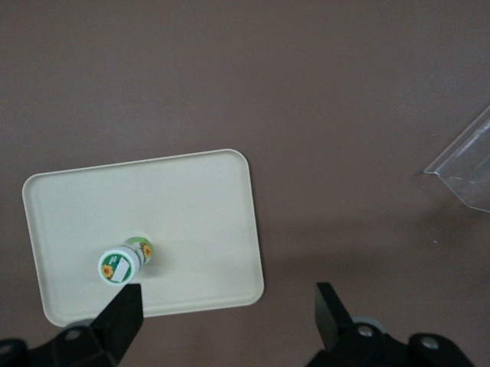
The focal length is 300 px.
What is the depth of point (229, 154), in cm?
49.6
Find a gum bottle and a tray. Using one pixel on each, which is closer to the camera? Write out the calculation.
Gum bottle: at (120, 263), depth ≈ 40.7 cm
Tray: at (191, 199), depth ≈ 50.2 cm
Comparison: 40.7 < 50.2
Closer to the camera: gum bottle
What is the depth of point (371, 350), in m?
0.086
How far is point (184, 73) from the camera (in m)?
0.489
